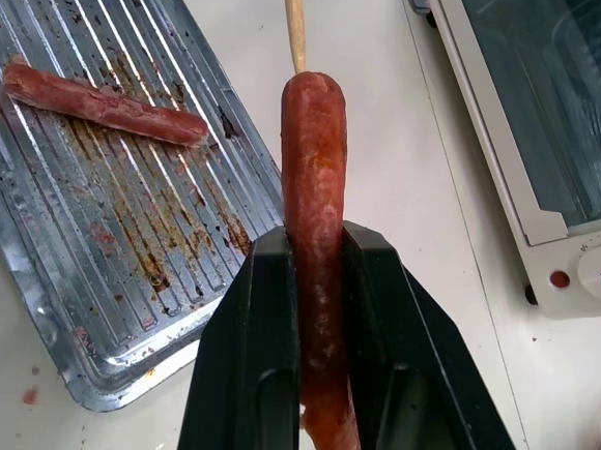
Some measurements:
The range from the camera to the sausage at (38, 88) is 18 cm.
